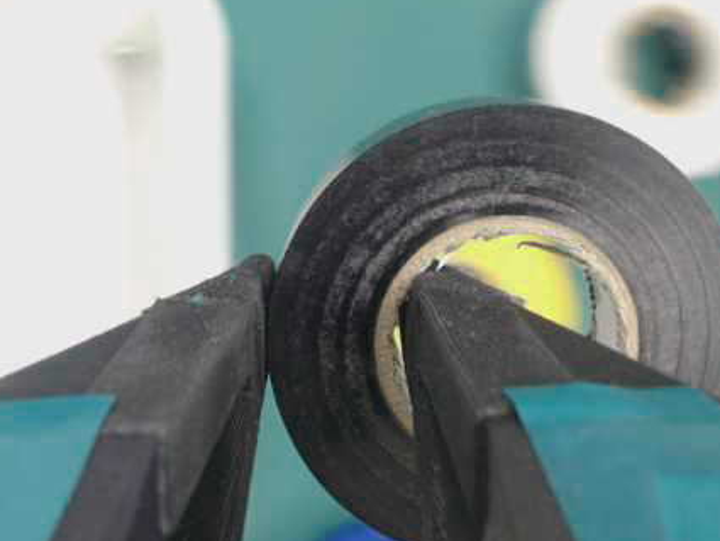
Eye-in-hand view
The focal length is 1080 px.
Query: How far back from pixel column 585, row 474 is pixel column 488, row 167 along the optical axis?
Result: 5.7 cm
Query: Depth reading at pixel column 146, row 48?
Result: 37.8 cm
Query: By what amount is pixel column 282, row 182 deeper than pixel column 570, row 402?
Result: 28.9 cm
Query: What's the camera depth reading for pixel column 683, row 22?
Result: 36.6 cm
